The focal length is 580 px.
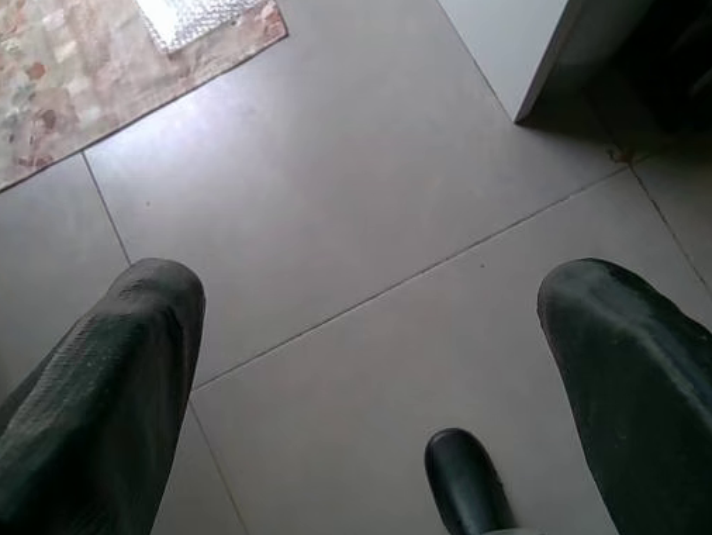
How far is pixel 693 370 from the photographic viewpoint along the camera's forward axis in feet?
0.217

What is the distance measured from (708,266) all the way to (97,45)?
81.2 cm

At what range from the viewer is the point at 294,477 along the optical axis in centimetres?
65.8

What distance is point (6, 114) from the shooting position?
0.760 m

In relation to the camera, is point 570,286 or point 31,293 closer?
point 570,286

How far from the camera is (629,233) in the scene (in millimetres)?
657

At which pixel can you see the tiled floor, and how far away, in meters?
(348, 197), 0.692 meters

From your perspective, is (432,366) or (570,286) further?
(432,366)

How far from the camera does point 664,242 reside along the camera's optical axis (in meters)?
0.653

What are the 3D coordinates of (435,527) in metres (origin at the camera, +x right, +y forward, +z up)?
(0.088, 0.635, -0.291)

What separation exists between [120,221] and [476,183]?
45.1 cm

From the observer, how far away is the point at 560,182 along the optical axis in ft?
2.201

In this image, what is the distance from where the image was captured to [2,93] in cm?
76.5

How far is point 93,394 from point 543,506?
660mm

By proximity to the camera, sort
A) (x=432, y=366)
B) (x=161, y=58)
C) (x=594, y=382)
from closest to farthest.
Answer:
(x=594, y=382)
(x=432, y=366)
(x=161, y=58)

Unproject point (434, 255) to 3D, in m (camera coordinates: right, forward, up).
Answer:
(0.091, 0.674, 0.014)

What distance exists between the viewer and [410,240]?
0.679 meters

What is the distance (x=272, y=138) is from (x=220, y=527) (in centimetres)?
47.4
